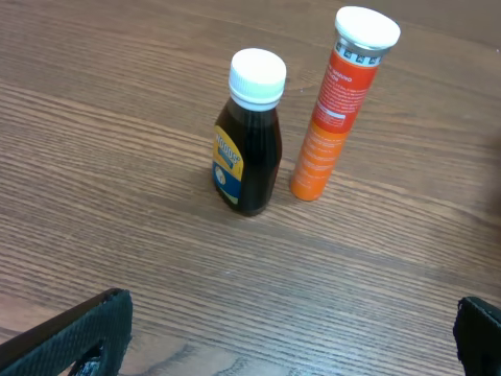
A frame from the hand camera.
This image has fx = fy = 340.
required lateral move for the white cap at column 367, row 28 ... right
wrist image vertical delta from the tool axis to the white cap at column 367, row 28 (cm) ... 7 up
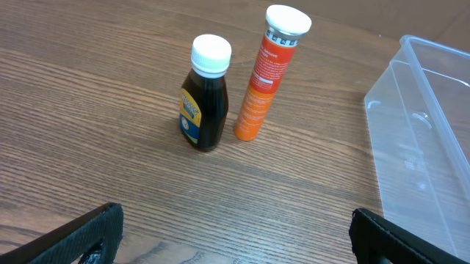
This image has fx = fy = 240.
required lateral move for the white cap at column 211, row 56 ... left
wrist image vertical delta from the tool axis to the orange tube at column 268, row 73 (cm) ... 3 up
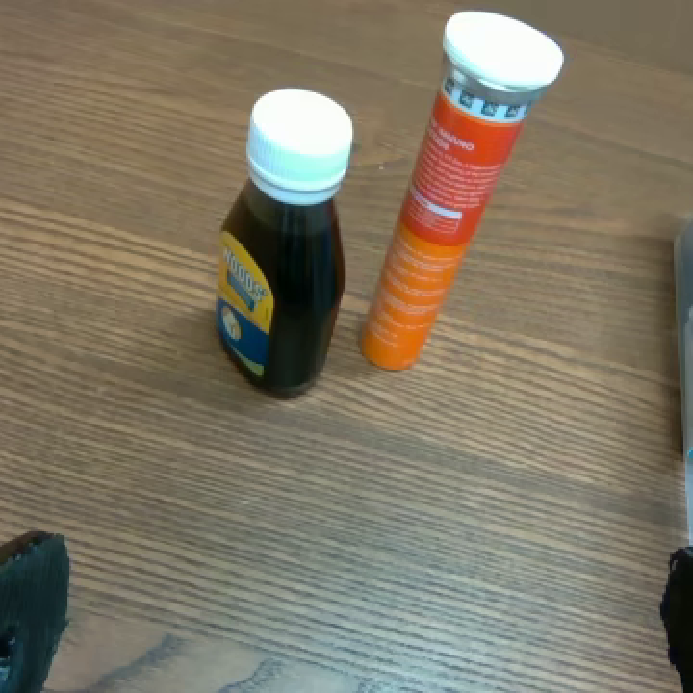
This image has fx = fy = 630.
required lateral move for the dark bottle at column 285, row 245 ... left
